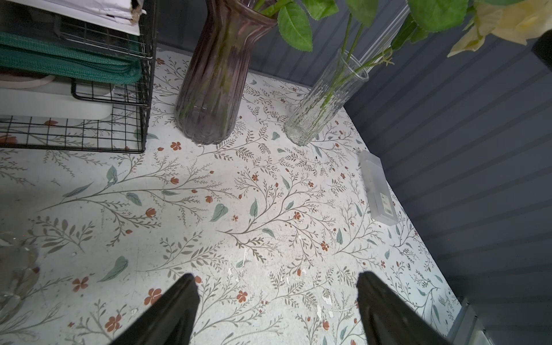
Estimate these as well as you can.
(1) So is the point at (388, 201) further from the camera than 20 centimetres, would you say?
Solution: Yes
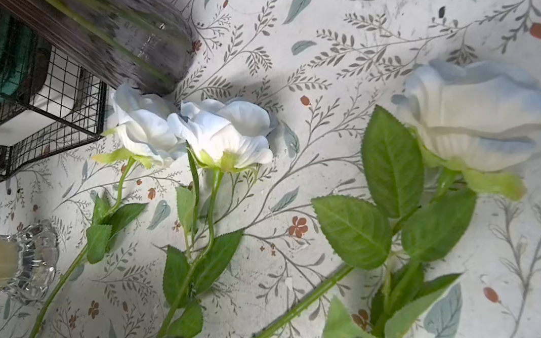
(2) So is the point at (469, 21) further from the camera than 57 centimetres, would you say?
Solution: No
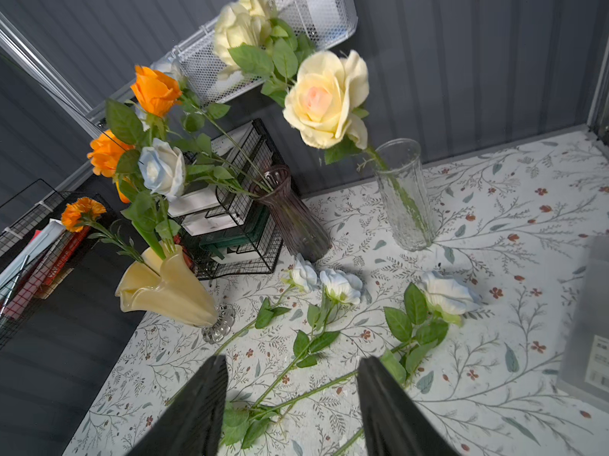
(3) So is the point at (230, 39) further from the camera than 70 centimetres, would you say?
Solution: No
